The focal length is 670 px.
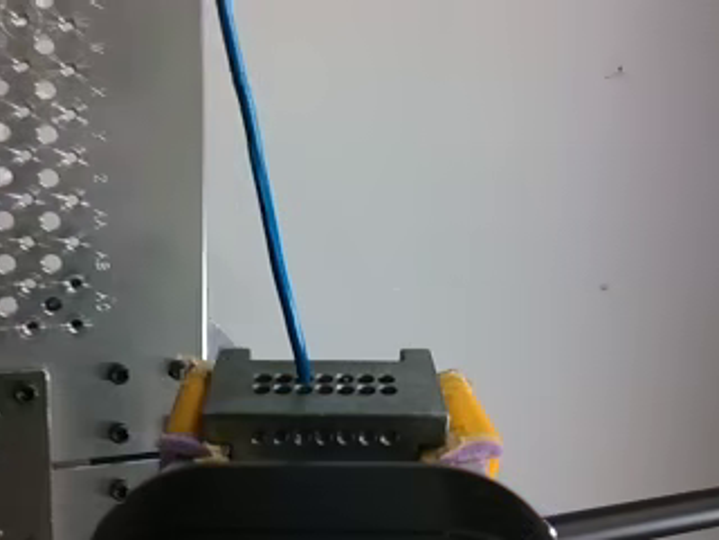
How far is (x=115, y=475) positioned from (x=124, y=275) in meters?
0.102

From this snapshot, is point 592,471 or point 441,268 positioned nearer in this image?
point 441,268

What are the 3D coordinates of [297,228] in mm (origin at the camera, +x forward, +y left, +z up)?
(400, 37, 25)

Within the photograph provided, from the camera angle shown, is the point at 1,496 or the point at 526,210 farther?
the point at 526,210

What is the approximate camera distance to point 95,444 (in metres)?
0.329

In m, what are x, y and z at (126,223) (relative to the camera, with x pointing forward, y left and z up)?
(0.326, 0.114, 0.023)

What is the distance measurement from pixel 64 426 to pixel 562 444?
0.338 metres

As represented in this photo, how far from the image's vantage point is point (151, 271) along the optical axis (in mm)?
333

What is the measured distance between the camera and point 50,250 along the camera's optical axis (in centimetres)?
31.3

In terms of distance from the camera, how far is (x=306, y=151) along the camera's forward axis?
0.402 metres

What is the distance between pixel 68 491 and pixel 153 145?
0.176 meters

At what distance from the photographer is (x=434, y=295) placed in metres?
0.434

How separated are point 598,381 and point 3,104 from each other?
0.421 meters

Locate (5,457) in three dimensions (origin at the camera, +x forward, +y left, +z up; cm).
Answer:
(30.9, 16.7, -8.9)

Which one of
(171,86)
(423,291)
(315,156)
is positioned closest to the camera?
(171,86)

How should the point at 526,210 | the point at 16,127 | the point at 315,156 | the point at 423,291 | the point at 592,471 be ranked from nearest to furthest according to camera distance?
the point at 16,127 < the point at 315,156 < the point at 423,291 < the point at 526,210 < the point at 592,471

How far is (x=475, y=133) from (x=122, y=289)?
246 mm

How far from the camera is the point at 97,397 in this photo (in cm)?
32.8

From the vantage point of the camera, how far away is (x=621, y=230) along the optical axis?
504mm

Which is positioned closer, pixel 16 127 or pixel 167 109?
pixel 16 127

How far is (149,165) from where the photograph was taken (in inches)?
12.89

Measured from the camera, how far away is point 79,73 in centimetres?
31.1

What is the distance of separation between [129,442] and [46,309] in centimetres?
7.9
